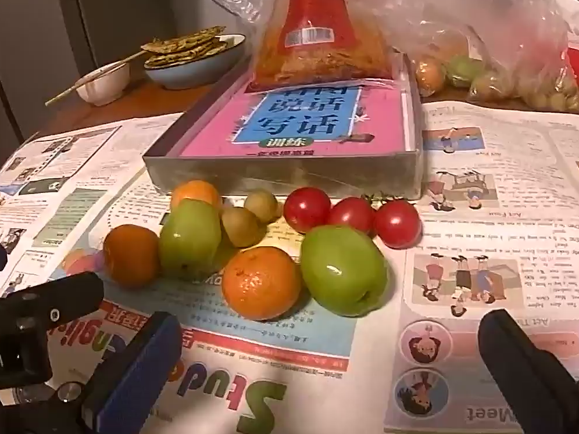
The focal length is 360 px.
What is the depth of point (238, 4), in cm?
52.1
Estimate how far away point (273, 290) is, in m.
0.174
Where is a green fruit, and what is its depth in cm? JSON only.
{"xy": [343, 269], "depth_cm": 17.2}
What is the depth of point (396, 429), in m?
0.138
